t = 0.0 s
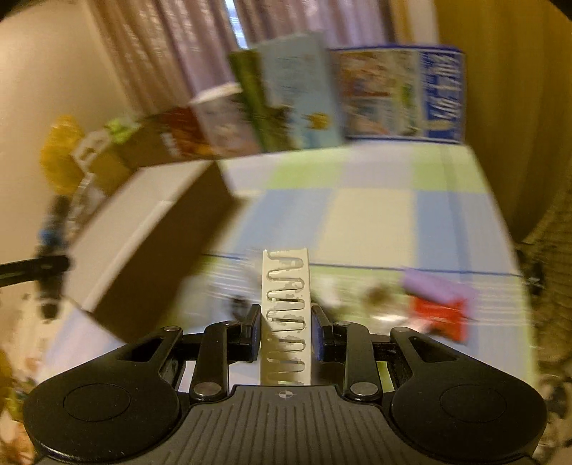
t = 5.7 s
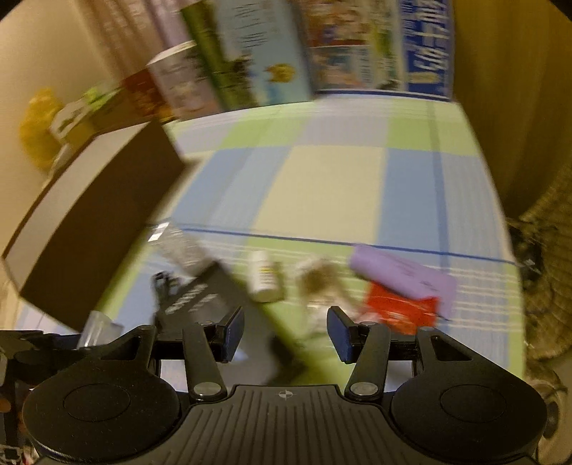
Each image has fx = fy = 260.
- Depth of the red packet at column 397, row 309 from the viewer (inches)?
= 7.8
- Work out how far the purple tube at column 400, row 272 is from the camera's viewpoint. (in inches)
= 8.7
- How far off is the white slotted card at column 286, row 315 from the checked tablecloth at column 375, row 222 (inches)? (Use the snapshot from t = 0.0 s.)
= 12.2
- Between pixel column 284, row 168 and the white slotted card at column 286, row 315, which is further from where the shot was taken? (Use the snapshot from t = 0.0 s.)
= pixel column 284, row 168
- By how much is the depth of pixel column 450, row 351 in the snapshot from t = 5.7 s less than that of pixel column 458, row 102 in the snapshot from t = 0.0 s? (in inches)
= 13.3
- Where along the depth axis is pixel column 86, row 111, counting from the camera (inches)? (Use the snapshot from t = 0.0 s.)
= 51.3
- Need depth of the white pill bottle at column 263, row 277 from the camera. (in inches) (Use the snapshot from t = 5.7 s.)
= 9.8
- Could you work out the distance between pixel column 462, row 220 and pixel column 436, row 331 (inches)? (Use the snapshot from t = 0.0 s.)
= 7.8
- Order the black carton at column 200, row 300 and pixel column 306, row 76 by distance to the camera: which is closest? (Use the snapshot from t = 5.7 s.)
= black carton at column 200, row 300
